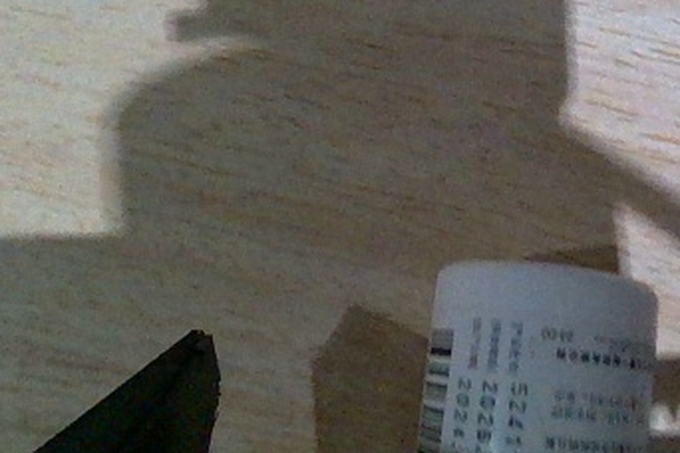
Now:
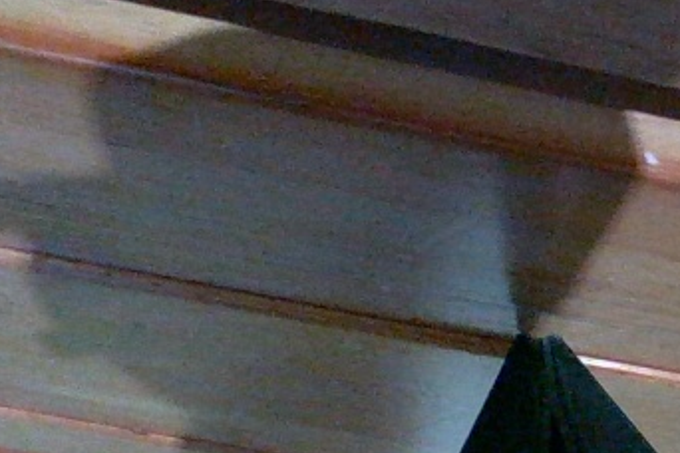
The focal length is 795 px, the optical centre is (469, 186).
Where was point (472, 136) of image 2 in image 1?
moved
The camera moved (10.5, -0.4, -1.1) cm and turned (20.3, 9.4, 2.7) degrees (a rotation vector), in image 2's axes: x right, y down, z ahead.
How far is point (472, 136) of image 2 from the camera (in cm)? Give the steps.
In image 1: it moved, so can't triangulate
Depth by eye ≈ 6.7 cm
